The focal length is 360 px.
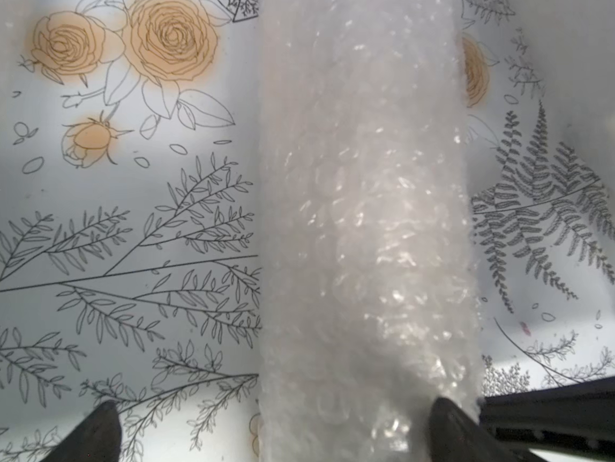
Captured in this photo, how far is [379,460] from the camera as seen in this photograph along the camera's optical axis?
0.096 meters

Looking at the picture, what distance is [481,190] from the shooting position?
19.7 cm

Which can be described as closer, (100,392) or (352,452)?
(352,452)

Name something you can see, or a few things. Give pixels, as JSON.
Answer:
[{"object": "whitish bubble wrap roll", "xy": [362, 203]}]

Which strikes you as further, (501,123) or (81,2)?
(501,123)

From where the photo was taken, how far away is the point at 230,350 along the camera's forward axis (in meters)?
0.148

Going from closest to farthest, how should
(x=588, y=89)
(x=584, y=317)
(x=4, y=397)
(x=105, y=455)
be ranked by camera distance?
(x=105, y=455), (x=4, y=397), (x=588, y=89), (x=584, y=317)

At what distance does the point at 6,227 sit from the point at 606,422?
0.643ft

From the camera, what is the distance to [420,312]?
105mm

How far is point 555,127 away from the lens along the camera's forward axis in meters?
0.218

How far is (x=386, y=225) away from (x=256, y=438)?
100 millimetres

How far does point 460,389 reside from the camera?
10.7cm

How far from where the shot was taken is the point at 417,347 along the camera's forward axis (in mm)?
103

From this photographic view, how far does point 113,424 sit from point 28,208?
0.085 meters

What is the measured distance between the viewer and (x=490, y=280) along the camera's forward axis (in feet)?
0.636

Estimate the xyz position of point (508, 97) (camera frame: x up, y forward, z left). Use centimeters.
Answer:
(6.9, 20.9, -10.9)

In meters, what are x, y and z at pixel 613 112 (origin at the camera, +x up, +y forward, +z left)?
(0.052, 0.182, -0.140)

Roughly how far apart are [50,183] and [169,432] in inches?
3.97
